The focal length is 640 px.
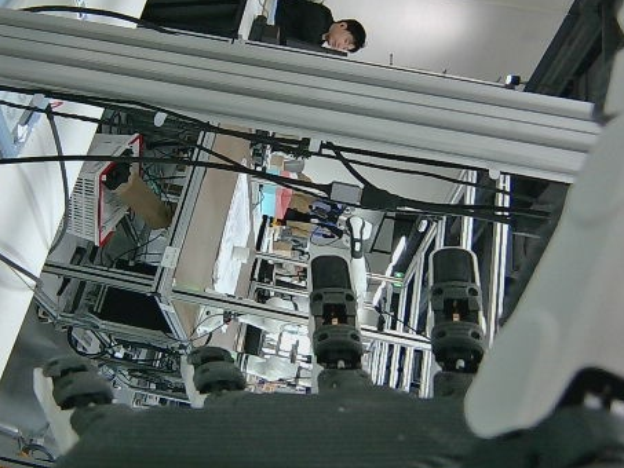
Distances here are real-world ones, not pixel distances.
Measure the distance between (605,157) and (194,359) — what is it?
16.7 centimetres

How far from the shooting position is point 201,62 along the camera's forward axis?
1.656ft

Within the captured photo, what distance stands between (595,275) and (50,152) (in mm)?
1060

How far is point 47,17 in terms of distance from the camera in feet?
1.68

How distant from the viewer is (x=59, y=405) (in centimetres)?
16.9

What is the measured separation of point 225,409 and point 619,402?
2.18 inches

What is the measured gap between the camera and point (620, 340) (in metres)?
0.08

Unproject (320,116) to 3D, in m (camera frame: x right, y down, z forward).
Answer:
(0.006, -0.092, 0.497)

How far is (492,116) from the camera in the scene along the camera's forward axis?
498 mm

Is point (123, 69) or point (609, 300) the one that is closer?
point (609, 300)

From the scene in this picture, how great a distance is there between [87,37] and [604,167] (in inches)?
19.66

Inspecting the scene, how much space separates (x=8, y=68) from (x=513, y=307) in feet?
1.66

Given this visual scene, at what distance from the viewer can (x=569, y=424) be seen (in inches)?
3.19

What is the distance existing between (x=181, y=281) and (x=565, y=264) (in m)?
2.22

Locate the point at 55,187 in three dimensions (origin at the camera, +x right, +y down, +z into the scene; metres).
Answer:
(-0.457, -0.082, 1.115)

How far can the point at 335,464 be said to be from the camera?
0.282ft

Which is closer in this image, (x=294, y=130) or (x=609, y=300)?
(x=609, y=300)

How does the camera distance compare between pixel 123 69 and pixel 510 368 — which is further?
pixel 123 69

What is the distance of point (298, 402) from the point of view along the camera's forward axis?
0.343 feet

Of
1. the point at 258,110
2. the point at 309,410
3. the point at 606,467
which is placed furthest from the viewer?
the point at 258,110

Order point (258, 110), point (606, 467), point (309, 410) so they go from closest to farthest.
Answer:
point (606, 467), point (309, 410), point (258, 110)

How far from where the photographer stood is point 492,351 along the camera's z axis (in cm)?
9.4

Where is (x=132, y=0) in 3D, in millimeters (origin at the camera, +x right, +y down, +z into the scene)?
(-365, -477, 1276)
